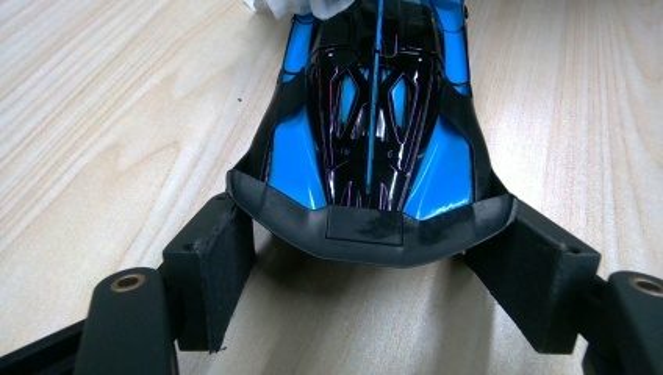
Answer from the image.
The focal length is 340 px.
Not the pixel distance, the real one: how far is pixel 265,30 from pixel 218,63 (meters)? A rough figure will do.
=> Around 0.03 meters.
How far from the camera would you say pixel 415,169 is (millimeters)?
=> Around 79 millimeters.
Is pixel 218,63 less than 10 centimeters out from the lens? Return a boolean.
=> False
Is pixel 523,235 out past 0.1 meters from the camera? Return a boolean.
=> False
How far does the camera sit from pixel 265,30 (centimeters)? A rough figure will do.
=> Around 16 centimeters.
